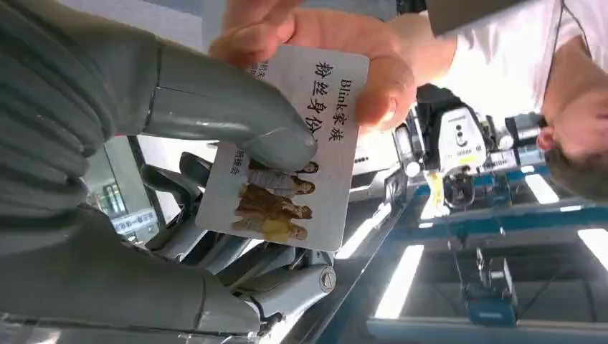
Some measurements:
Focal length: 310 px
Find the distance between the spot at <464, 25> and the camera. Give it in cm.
19
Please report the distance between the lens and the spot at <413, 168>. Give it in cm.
196
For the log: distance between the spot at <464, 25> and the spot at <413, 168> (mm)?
1867
